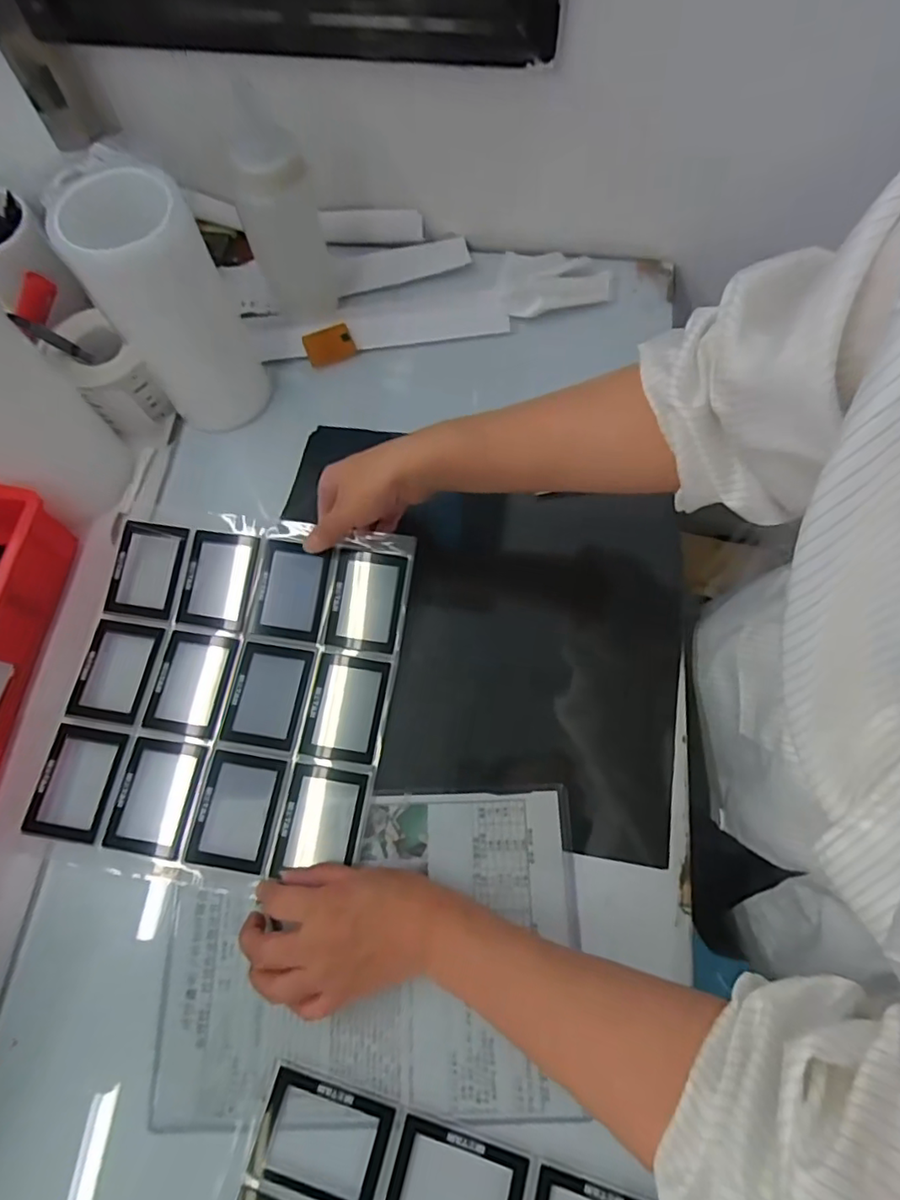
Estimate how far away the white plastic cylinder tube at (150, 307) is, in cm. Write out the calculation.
Edge pixels: (80, 176), (258, 417)
Physical size ≈ 26.8 cm
Apparent size = sqrt((258 - 80)^2 + (417 - 176)^2) = 300 px
Focal length ≈ 580 px
Distance = focal length * physical size / apparent size = 580 * 26.8 / 300 = 51.8 cm
